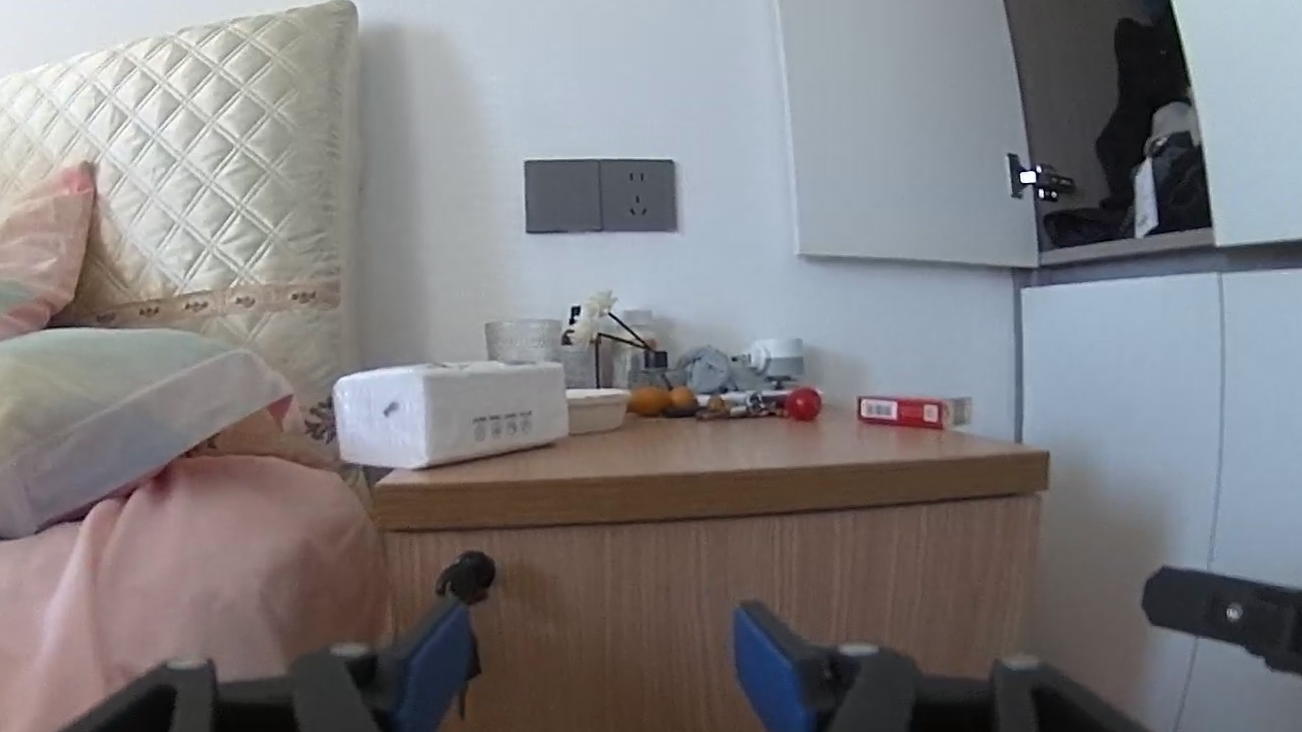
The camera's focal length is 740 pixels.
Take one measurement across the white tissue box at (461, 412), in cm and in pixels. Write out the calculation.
Physical size ≈ 15.9 cm
Edge pixels: (337, 424), (566, 402)
Apparent size = √((566 − 337)² + (424 − 402)²) = 230 px
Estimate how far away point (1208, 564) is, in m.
0.565
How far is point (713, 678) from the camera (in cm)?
41.7
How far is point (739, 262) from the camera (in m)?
0.854
